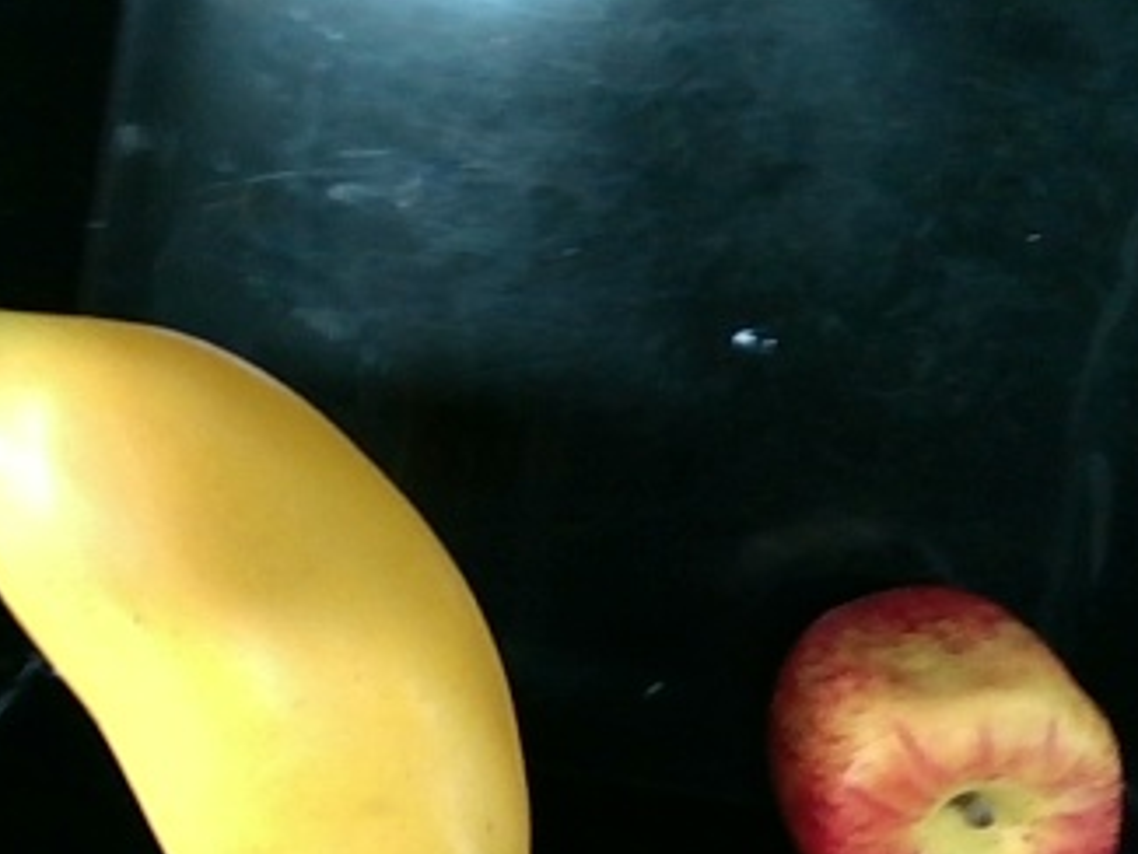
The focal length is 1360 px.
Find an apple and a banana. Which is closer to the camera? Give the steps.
Apple: pixel (947, 771), depth ≈ 27.8 cm
Banana: pixel (260, 743), depth ≈ 12.3 cm
Depths: 12.3 < 27.8
Closer: banana
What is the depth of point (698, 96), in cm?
29.5
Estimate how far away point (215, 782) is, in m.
0.125
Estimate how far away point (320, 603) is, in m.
0.126
